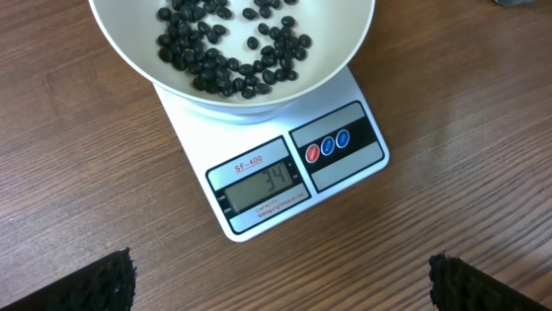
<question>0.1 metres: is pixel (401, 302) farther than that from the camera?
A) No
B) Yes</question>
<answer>B)</answer>
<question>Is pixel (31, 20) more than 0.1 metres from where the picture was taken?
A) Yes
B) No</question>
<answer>A)</answer>
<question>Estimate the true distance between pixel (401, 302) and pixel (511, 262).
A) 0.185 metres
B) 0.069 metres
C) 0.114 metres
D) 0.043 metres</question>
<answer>C)</answer>
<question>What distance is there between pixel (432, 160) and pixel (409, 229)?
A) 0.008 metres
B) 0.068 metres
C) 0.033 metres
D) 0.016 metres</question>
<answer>B)</answer>
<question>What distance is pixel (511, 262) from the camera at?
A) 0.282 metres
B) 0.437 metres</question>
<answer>A)</answer>
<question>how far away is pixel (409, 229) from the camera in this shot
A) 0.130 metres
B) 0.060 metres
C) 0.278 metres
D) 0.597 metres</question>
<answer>C)</answer>
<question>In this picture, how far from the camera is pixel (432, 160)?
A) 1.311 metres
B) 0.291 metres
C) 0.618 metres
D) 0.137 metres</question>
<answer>B)</answer>
